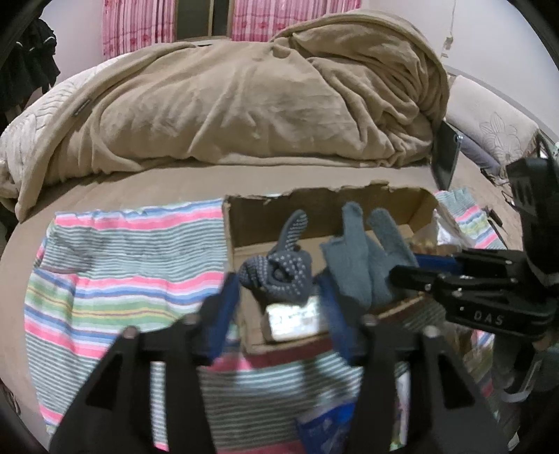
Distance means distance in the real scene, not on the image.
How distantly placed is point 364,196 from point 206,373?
224 millimetres

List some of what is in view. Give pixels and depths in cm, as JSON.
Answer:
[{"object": "striped cloth", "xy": [122, 279], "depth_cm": 18.3}, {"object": "rumpled tan blanket", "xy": [262, 105], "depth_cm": 33.1}, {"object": "open cardboard box", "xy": [252, 224], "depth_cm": 20.3}, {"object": "dark grey dotted sock", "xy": [283, 269], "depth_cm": 11.4}, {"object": "white packet", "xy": [293, 318], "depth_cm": 11.5}]

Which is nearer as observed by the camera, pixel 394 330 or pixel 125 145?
pixel 394 330

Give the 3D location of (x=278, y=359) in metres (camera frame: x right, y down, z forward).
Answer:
(0.001, 0.110, 0.152)

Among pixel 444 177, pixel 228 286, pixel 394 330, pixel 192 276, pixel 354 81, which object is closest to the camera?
pixel 394 330

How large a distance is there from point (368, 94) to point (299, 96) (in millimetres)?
158

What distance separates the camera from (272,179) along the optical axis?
36.3cm

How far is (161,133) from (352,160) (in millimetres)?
389

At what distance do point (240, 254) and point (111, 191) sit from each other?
29.0cm

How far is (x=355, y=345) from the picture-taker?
0.066 meters

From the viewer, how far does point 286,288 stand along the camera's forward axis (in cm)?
11.2

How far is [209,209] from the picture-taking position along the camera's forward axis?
9.54 inches

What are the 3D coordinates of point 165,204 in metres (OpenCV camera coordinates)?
(-0.172, -0.033, 0.295)

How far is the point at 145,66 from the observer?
0.322 meters

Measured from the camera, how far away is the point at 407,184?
1.412 ft

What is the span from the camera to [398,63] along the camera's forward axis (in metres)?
0.316

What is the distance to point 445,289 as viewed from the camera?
102mm

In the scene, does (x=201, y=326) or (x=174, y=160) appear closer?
(x=201, y=326)
